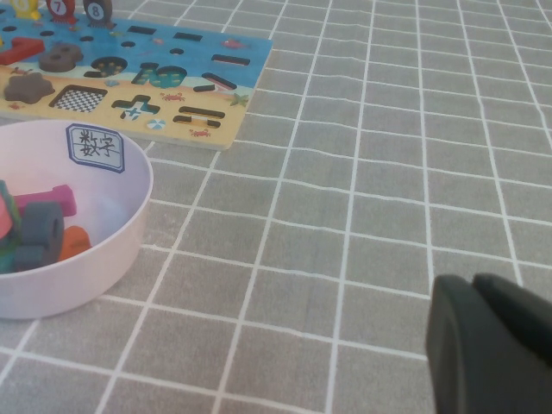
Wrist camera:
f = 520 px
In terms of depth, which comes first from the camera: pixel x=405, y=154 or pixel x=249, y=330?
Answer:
pixel x=249, y=330
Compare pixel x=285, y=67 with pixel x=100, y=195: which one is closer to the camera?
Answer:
pixel x=100, y=195
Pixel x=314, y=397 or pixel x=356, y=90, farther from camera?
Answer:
pixel x=356, y=90
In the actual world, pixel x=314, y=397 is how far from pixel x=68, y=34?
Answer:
40.3 cm
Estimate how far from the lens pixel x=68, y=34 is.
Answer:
48.0 cm
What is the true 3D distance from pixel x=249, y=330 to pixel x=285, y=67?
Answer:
27.8 cm
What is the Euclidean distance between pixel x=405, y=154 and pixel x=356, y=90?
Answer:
9.1 cm
